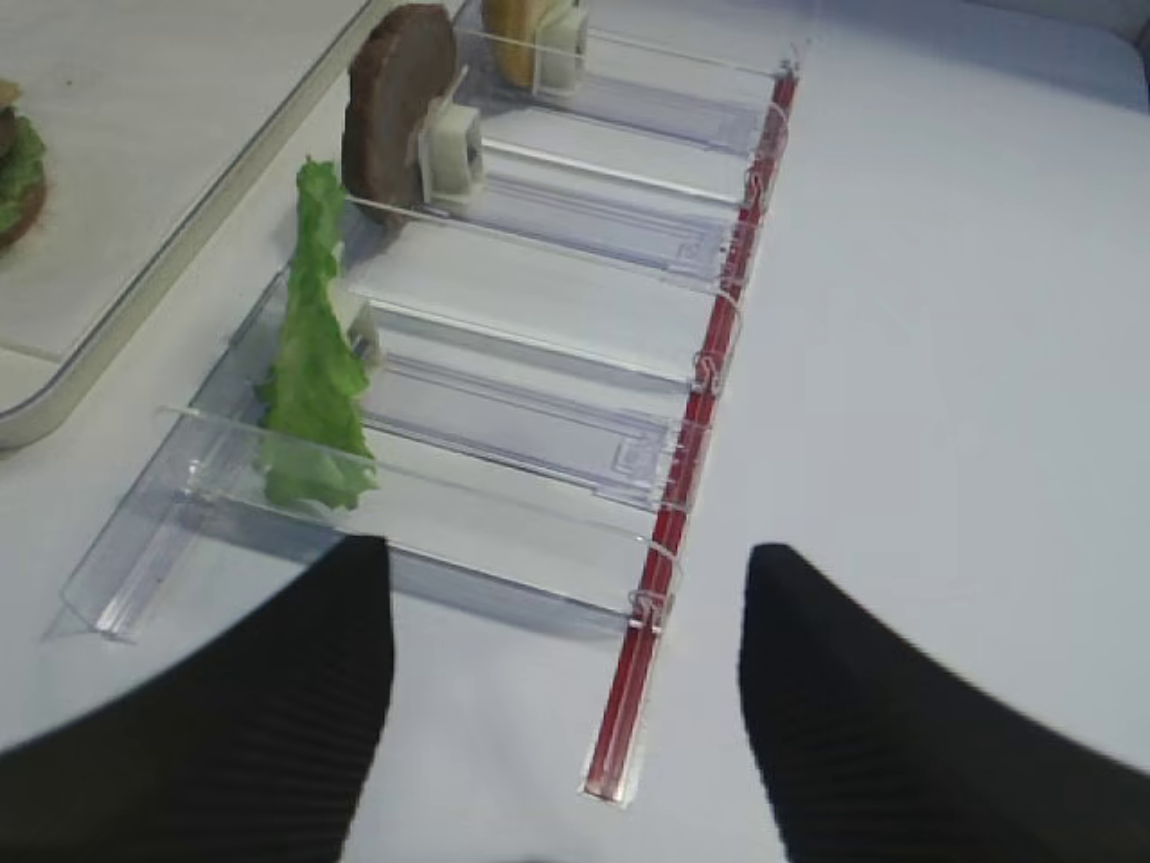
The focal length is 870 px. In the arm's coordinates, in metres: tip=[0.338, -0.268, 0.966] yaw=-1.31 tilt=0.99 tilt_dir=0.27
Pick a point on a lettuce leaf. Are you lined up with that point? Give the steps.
Lettuce leaf: pixel (317, 382)
Spot straight below the gripper: (582, 818)
Error right in the picture ≈ -0.080 m
Error up in the picture ≈ 0.110 m
Picture right, in the arm's axes = (cos(yaw), sin(yaw)) = (cos(-1.31), sin(-1.31)) = (0.258, -0.966)
Picture up, in the arm's axes = (-sin(yaw), cos(yaw)) = (0.966, 0.258)
Move = error right × picture right + error up × picture up = -0.080 × (0.258, -0.966) + 0.110 × (0.966, 0.258) = (0.086, 0.106) m
Goal = tip + move = (0.338, -0.268) + (0.086, 0.106) = (0.424, -0.162) m
Length of the move = √(0.086² + 0.106²) = 0.136 m
Lined up (within 0.02 m)? 0.136 ≥ 0.02, so no
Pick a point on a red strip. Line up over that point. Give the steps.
Red strip: pixel (636, 657)
Spot straight below the gripper: (582, 818)
Error right in the picture ≈ 0.018 m
Error up in the picture ≈ 0.049 m
Picture right, in the arm's axes = (cos(yaw), sin(yaw)) = (cos(-1.31), sin(-1.31)) = (0.258, -0.966)
Picture up, in the arm's axes = (-sin(yaw), cos(yaw)) = (0.966, 0.258)
Move = error right × picture right + error up × picture up = 0.018 × (0.258, -0.966) + 0.049 × (0.966, 0.258) = (0.052, -0.005) m
Goal = tip + move = (0.338, -0.268) + (0.052, -0.005) = (0.390, -0.273) m
Length of the move = √(0.052² + (-0.005)²) = 0.052 m
Lined up already (within 0.02 m)? 0.052 ≥ 0.02, so no
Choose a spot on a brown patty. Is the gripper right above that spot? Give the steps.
Brown patty: pixel (405, 63)
Spot straight below the gripper: (582, 818)
Error right in the picture ≈ -0.067 m
Error up in the picture ≈ 0.253 m
Picture right, in the arm's axes = (cos(yaw), sin(yaw)) = (cos(-1.31), sin(-1.31)) = (0.258, -0.966)
Picture up, in the arm's axes = (-sin(yaw), cos(yaw)) = (0.966, 0.258)
Move = error right × picture right + error up × picture up = -0.067 × (0.258, -0.966) + 0.253 × (0.966, 0.258) = (0.227, 0.130) m
Goal = tip + move = (0.338, -0.268) + (0.227, 0.130) = (0.565, -0.138) m
Length of the move = √(0.227² + 0.130²) = 0.262 m
Lined up (within 0.02 m)? 0.262 ≥ 0.02, so no
